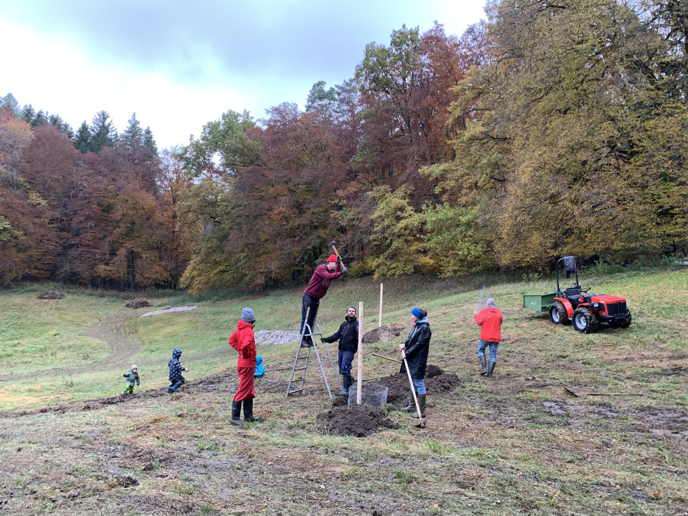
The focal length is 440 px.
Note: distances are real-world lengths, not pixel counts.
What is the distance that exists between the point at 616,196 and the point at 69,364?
26.5 meters

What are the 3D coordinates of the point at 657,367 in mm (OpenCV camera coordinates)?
(6884, 2408, 9570)

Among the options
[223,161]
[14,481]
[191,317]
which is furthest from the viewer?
[223,161]

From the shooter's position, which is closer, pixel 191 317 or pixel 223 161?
pixel 191 317

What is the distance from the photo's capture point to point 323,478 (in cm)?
497

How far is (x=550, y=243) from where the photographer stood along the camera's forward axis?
71.6 ft

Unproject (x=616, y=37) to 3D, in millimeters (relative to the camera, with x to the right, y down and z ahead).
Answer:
(12410, -10056, 19906)

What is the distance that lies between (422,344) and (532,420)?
211 centimetres

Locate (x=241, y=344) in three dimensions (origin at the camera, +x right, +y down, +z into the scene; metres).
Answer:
(-1.79, 1.52, 7.62)

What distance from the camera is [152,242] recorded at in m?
47.9

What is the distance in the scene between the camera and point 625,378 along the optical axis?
9.16m

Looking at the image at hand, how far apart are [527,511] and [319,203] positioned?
1379 inches

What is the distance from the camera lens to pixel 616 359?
414 inches

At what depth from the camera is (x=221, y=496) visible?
4461 mm

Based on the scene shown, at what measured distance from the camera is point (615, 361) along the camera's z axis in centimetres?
1040

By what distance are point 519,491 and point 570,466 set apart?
1.08m

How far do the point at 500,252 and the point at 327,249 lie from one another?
1974 cm

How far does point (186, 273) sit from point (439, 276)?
24.9 m

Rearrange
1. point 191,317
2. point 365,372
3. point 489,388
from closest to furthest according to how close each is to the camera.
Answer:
point 489,388
point 365,372
point 191,317

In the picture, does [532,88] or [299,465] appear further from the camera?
[532,88]

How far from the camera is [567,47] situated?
20000 mm

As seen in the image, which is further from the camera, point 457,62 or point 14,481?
point 457,62

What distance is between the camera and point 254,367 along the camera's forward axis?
7.66 meters
